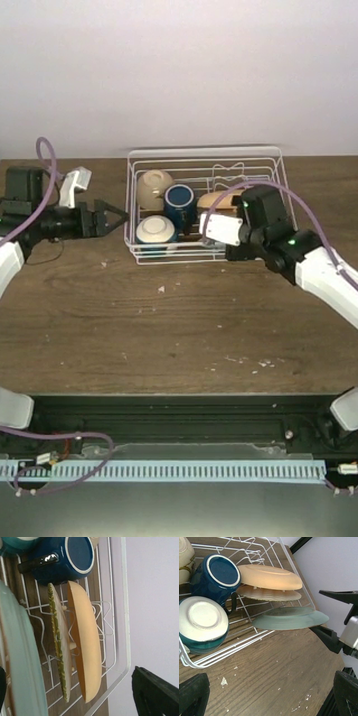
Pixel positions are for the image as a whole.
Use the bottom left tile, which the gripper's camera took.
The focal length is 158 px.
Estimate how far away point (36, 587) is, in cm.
30.6
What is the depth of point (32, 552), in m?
0.258
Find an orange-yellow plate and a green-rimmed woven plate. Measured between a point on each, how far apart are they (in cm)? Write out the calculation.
Orange-yellow plate: pixel (85, 643), depth ≈ 17.8 cm
Green-rimmed woven plate: pixel (59, 651), depth ≈ 16.7 cm
Offset in the image plane ≈ 3.0 cm
Depth offset = 17.8 - 16.7 = 1.1 cm
Distance = √(offset in the image plane² + depth offset²) = √(3.0² + 1.1²) = 3.2 cm
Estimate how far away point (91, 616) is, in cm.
19.9
